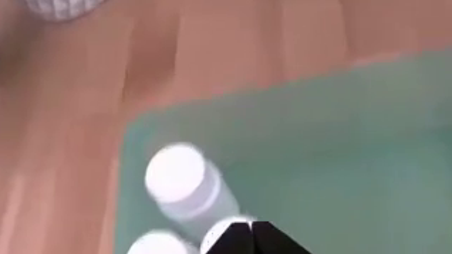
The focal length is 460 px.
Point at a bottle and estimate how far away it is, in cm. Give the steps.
Pixel: (191, 193)
Edge pixels: (160, 208), (216, 169)
Apparent size = √((216 - 160)² + (208 - 169)²) = 68 px
Real size ≈ 3.8 cm
Distance = focal length × real size / apparent size = 460 × 3.8 / 68 = 25.7 cm
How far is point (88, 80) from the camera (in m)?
0.430
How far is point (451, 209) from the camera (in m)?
0.268
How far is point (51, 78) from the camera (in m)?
0.448
